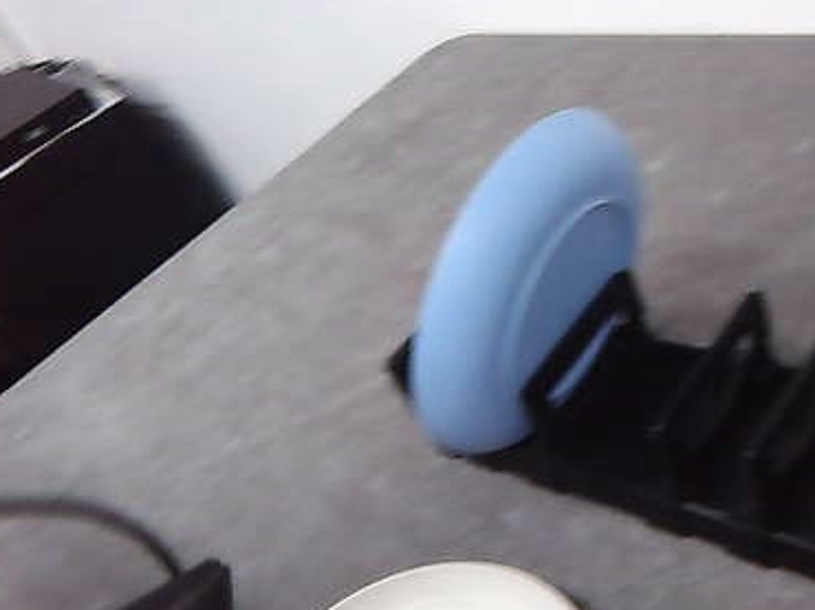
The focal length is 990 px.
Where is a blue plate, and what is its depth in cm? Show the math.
Position in the image: (545, 232)
Edges: (425, 431), (614, 129)
Apparent size = √((614 - 425)² + (431 - 129)²) = 356 px
Actual size ≈ 18.3 cm
Distance = focal length · actual size / apparent size = 990 · 18.3 / 356 = 50.9 cm
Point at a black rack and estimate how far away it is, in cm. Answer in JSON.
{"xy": [798, 465], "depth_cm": 49.9}
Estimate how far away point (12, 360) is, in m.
1.716
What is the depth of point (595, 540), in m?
0.529
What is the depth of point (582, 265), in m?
0.523
